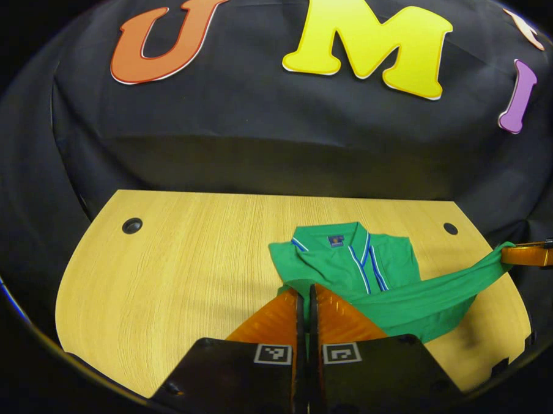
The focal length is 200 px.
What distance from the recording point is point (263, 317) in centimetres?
9.4

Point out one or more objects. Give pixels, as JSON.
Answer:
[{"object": "small collar label", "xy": [336, 240]}, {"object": "green polo shirt", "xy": [349, 262]}, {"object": "wooden bench", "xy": [178, 274]}]

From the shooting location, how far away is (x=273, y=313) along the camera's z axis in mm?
99

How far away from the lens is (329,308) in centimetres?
10.0

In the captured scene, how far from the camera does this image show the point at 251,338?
0.073 m

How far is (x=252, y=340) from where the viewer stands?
0.071 m

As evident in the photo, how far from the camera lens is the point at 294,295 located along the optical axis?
12.1cm

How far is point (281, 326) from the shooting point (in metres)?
0.084

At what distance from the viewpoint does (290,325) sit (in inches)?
3.32
